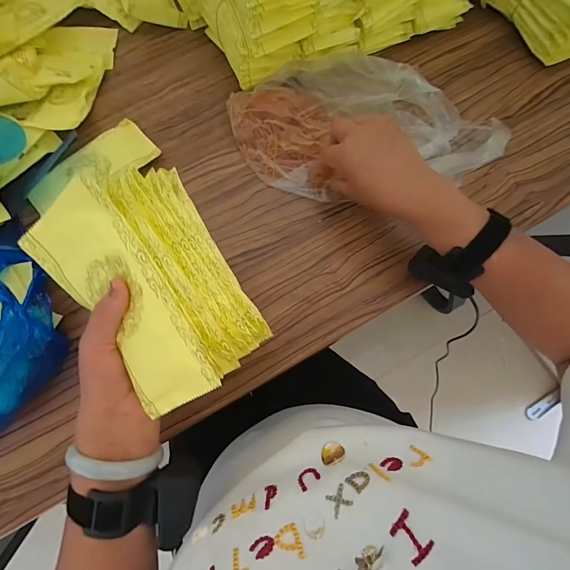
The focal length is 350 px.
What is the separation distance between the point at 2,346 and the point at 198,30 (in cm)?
53.7

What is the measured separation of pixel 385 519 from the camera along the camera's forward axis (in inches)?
8.39

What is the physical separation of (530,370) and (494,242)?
12.67 inches

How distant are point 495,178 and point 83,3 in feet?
2.214

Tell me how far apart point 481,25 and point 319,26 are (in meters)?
0.275

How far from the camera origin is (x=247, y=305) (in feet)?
0.967

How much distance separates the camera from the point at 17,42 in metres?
0.489

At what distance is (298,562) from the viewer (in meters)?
0.212

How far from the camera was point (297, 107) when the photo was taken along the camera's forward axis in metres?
0.461

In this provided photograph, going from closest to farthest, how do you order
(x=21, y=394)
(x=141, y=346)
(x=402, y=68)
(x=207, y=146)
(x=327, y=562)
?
(x=327, y=562)
(x=141, y=346)
(x=21, y=394)
(x=402, y=68)
(x=207, y=146)

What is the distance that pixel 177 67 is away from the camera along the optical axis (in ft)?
1.766

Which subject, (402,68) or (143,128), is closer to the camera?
(402,68)

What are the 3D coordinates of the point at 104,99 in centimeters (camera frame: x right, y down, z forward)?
(-27.0, -27.8, 51.7)

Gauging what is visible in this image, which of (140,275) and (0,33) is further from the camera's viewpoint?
(0,33)

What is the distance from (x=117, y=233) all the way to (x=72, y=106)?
38.7 cm

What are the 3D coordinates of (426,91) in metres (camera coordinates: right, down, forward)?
(0.176, -0.241, 0.430)

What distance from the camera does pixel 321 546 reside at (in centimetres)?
21.8

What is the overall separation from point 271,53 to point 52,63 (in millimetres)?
340

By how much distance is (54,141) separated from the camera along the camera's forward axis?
48.8 centimetres

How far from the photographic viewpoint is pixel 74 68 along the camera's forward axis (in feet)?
1.698

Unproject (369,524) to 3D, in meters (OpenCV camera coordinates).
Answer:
(0.053, 0.150, 0.217)

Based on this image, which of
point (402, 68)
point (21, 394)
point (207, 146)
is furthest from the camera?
point (207, 146)

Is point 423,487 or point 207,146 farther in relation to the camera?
point 207,146
